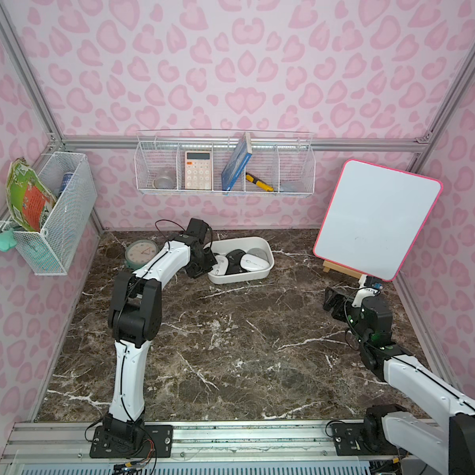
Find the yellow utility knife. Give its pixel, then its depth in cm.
(258, 183), 99.1 cm
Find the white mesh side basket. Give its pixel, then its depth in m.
(52, 250), 0.744 m
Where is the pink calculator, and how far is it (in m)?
(198, 163), 0.962 m
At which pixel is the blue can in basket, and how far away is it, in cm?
(66, 176), 89.5 cm
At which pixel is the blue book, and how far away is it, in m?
(237, 162), 0.907 m
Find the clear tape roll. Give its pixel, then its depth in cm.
(162, 182), 99.6 cm
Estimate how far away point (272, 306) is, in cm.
99.9
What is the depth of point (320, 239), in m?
1.041
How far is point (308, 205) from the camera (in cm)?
119.6
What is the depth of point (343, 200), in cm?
98.4
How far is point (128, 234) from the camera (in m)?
1.228
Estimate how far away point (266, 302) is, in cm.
101.2
